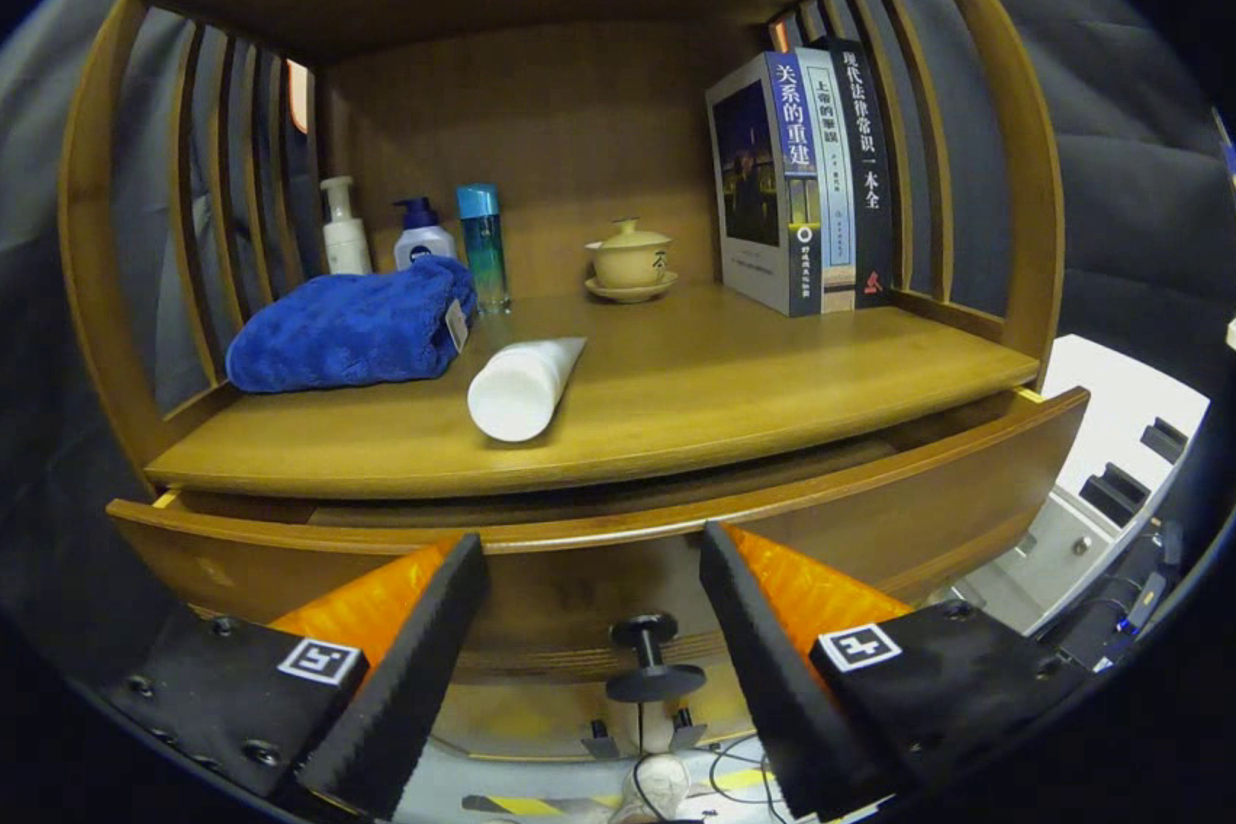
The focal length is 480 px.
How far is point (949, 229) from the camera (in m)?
0.276
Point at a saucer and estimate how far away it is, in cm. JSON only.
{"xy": [640, 293], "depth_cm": 46.4}
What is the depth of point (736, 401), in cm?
23.0
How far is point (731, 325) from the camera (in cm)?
36.2
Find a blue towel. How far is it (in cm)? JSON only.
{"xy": [350, 334], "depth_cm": 29.4}
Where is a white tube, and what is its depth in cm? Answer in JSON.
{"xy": [518, 385], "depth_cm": 21.3}
